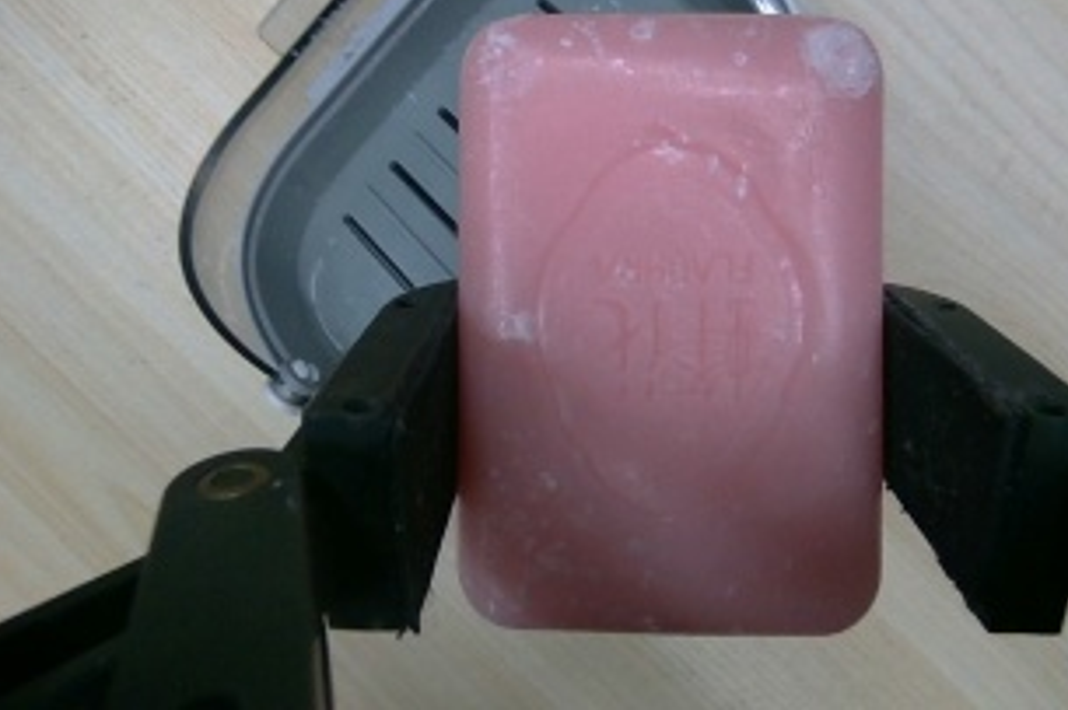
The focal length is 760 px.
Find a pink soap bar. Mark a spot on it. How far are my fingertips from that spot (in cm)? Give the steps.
Where the fingertips would meet: at (661, 334), depth ≈ 11.2 cm
Pink soap bar: at (670, 236), depth ≈ 8.6 cm
Forward = object depth - fingertip depth = 8.6 - 11.2 = -2.6 cm
Right of the fingertips ≈ -0.1 cm
Down from the fingertips ≈ -1.3 cm
Total distance = sqrt(forward^2 + right^2 + down^2) = sqrt((-2.6)^2 + (-0.1)^2 + (-1.3)^2) = 2.9 cm
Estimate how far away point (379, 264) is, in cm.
17.1
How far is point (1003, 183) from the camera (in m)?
0.192
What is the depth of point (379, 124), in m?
0.173
